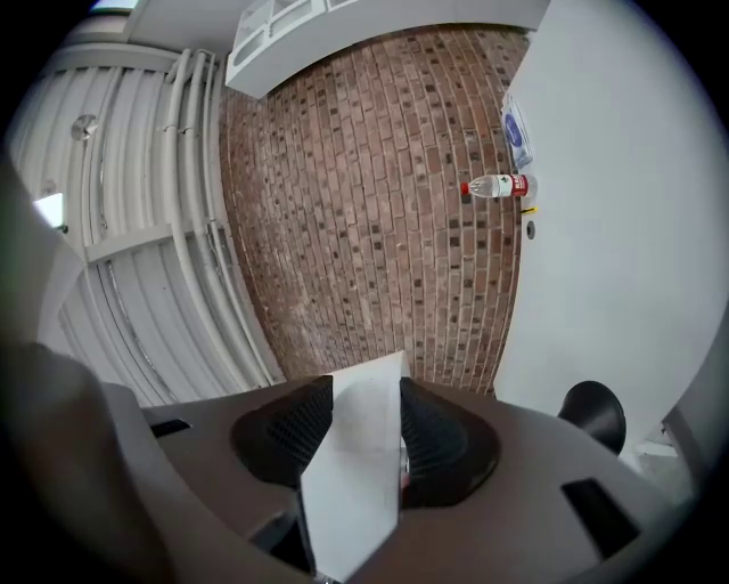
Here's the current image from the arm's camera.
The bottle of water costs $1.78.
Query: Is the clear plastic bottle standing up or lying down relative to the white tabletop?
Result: It is standing upright on the tabletop.
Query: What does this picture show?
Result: A gripper holds a flat white object in a room with a brick wall, a white table and a plastic bottle.
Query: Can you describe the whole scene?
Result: The wide-angle view is turned sideways, with a red-brown brick wall in the middle and a white ceiling with ridges and pipes on the left. On the right is a white surface with a bottle with a red cap and a blue and white package on it. At the bottom, two black gripper fingers hold a flat white piece.
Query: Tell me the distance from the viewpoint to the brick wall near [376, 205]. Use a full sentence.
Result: The brick wall near [376, 205] appears at a camera distance of 74 cm.
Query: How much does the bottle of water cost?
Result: $1.78
